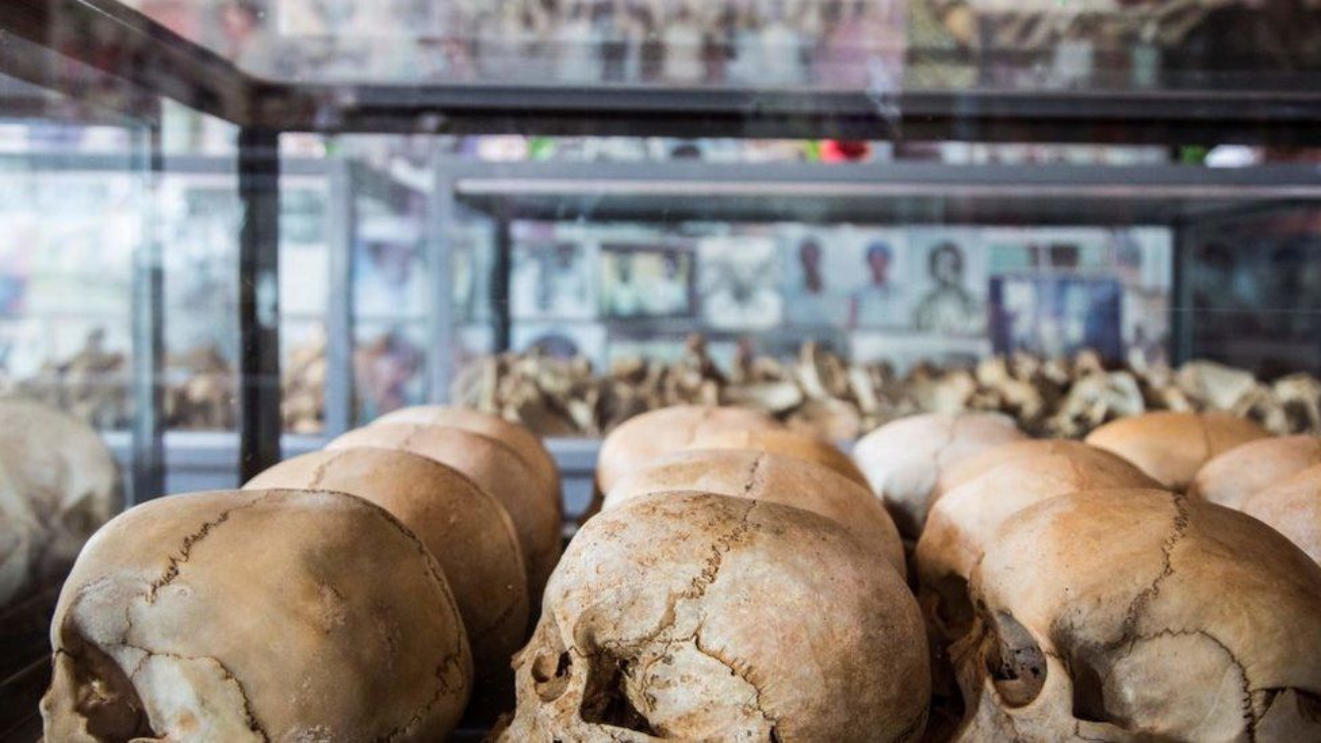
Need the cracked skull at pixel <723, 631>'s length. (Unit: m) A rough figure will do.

The object referred to as the cracked skull at pixel <723, 631> is roughly 0.17 m long.

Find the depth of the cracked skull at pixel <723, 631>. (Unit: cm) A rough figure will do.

The z-distance from the camera to the cracked skull at pixel <723, 631> is 76 cm.

